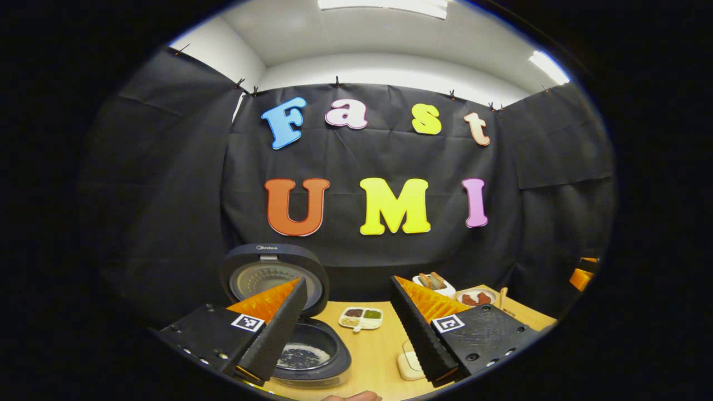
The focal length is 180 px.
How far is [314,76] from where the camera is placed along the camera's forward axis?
91.2 cm

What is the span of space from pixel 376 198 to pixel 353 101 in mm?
660

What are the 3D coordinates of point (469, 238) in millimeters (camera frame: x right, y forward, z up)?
(630, 818, -225)

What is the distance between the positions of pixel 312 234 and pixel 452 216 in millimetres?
707

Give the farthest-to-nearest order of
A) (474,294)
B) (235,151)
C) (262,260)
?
(235,151)
(474,294)
(262,260)

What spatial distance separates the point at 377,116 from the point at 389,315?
1105 millimetres

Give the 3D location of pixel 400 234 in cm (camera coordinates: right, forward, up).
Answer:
(21.3, 82.1, -17.1)

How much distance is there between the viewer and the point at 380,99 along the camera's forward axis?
2.898 feet

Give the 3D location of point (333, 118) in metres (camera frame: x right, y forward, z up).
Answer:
(-0.119, 0.862, 0.521)

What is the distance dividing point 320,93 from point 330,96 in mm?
75

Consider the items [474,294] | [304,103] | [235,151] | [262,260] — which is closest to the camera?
[262,260]

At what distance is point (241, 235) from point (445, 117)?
140.7cm

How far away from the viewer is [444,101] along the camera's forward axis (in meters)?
0.917

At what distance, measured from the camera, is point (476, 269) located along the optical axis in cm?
79.7

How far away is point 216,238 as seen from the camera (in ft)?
2.164

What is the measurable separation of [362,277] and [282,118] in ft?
3.447

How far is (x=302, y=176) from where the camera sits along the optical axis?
2.713 ft

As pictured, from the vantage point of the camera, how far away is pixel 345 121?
0.864 metres

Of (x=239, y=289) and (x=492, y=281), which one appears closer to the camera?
(x=239, y=289)

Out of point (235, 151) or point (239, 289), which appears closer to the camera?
point (239, 289)

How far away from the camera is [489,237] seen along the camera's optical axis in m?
0.818

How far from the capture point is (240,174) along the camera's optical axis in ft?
2.524

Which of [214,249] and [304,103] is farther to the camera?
[304,103]
